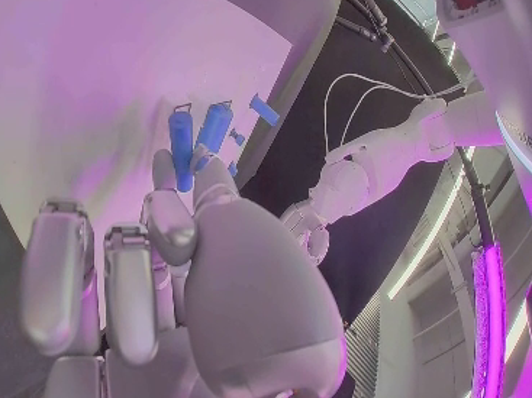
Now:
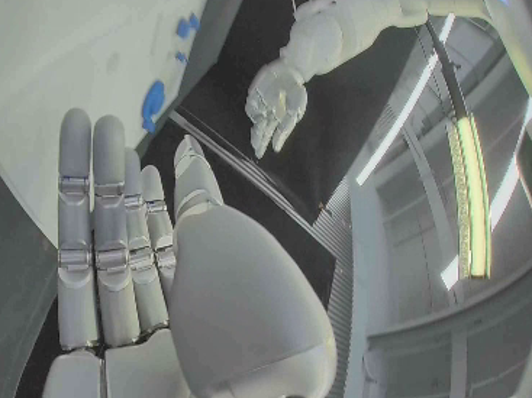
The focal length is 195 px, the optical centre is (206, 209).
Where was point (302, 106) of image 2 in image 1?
[323, 251]
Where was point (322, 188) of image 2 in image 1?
[348, 309]
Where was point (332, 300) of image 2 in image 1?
out of view
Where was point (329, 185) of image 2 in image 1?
[356, 306]
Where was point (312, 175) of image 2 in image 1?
[339, 295]
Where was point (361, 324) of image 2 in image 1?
out of view
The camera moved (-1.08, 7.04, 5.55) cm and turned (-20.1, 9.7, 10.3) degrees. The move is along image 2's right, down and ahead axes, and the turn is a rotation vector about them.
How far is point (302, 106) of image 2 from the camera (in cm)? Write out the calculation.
Same point in image 1: (323, 251)
Lens distortion: too large to triangulate
Estimated depth: about 34.8 cm
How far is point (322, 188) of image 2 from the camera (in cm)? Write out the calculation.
Same point in image 1: (348, 309)
Lens distortion: too large to triangulate
Estimated depth: about 115.2 cm
